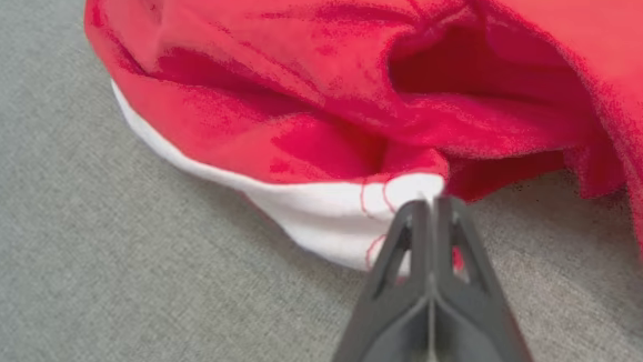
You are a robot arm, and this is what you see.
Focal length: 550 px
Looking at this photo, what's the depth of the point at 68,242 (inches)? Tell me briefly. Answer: Roughly 9.0 inches from the viewpoint.
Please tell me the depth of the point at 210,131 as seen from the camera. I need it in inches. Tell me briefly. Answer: Roughly 6.3 inches.
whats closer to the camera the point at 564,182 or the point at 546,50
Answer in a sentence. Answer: The point at 546,50 is in front.
